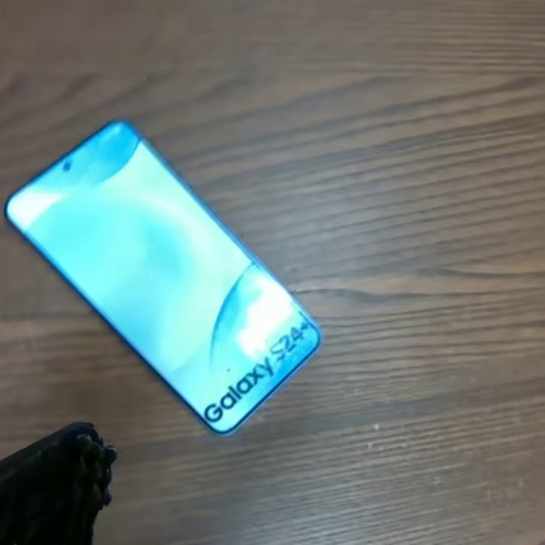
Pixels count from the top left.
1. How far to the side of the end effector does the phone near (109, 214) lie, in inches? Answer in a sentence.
The horizontal offset in the image from the tool tip to the phone near (109, 214) is 4.5 in left.
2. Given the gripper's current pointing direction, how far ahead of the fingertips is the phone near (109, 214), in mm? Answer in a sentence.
The axial distance from the jaws to the phone near (109, 214) is 160 mm.
